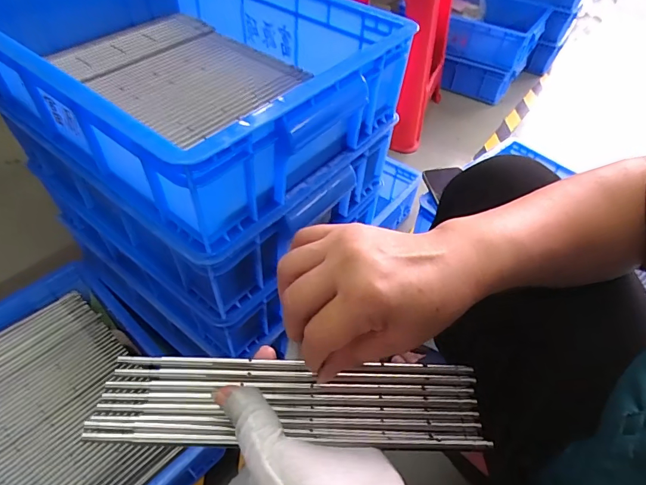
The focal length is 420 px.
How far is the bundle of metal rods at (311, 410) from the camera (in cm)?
28.0
